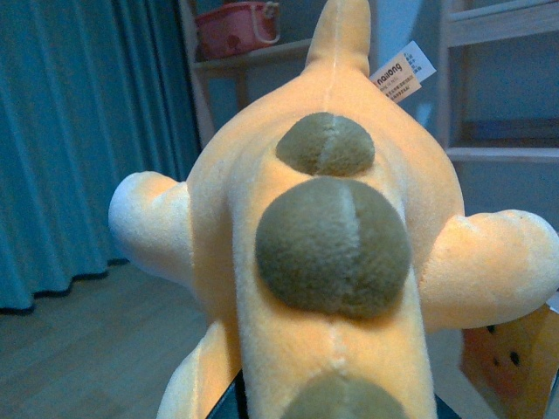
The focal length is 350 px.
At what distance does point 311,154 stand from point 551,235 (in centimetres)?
10.0

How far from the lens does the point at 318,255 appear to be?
0.174 feet

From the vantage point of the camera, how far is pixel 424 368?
61mm

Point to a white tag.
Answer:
(402, 71)

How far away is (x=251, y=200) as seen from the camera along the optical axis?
7.0cm

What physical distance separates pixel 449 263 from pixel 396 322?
0.064 m

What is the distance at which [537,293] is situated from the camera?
109 mm

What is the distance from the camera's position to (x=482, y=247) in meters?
0.112

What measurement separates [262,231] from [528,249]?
0.322 ft

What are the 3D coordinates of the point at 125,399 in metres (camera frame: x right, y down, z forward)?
(-0.377, 0.455, 0.842)

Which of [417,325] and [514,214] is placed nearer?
[417,325]

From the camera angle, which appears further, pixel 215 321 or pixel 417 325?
pixel 215 321

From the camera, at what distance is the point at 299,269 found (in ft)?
0.178

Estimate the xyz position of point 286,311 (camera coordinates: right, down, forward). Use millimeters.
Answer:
(1, 16, 57)

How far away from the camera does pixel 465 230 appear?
0.378 ft

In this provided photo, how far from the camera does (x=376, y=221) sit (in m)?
0.056

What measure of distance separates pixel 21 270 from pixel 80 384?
1.992 feet

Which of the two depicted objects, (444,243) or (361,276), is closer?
(361,276)
